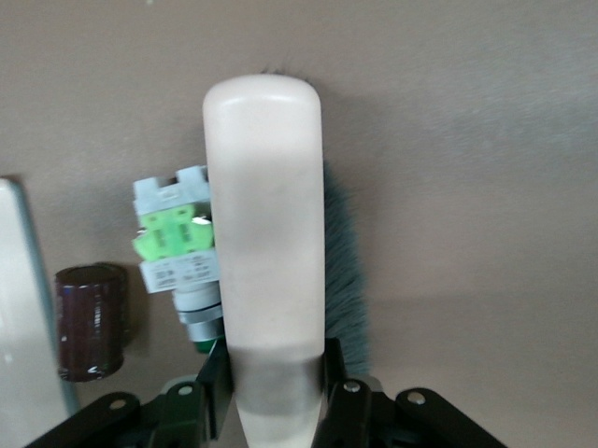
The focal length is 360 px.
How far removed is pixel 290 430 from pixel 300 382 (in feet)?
0.071

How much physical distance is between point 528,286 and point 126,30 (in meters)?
0.217

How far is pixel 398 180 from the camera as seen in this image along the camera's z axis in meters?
0.161

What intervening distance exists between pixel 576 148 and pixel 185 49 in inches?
6.84

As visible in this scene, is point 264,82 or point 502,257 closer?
point 264,82

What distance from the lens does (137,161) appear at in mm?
176

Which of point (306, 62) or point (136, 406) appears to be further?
point (306, 62)

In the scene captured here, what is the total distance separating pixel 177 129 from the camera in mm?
170

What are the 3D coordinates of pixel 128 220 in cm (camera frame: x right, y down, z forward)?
(-8.7, -0.2, 18.2)

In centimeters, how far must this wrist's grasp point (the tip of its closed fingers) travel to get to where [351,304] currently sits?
4.2

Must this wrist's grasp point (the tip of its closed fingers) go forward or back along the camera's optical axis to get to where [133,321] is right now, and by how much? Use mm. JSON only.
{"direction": "forward", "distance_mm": 29}

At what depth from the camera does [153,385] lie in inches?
7.84

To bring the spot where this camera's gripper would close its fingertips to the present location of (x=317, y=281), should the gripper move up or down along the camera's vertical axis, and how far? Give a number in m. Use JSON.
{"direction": "up", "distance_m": 0.039}

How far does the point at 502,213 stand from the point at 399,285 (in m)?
0.055

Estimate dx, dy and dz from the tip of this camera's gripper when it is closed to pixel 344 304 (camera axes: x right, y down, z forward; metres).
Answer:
(0.032, -0.021, 0.011)

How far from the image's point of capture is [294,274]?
0.127 meters

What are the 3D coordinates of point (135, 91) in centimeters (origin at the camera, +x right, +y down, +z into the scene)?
(-7.8, -6.3, 16.9)

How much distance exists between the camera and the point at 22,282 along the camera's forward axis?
0.628 feet

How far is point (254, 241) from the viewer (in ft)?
0.401

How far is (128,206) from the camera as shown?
0.181 metres

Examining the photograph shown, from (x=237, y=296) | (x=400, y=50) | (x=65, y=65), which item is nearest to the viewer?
(x=237, y=296)

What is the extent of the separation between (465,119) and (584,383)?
0.134 metres

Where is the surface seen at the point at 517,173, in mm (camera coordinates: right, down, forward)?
(92, -22, 154)

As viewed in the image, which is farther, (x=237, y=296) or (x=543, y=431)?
(x=543, y=431)

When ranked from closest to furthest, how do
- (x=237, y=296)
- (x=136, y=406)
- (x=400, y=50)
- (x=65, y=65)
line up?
1. (x=136, y=406)
2. (x=237, y=296)
3. (x=400, y=50)
4. (x=65, y=65)

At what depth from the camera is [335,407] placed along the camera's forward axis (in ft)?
0.335

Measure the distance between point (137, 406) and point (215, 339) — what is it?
4.7 cm
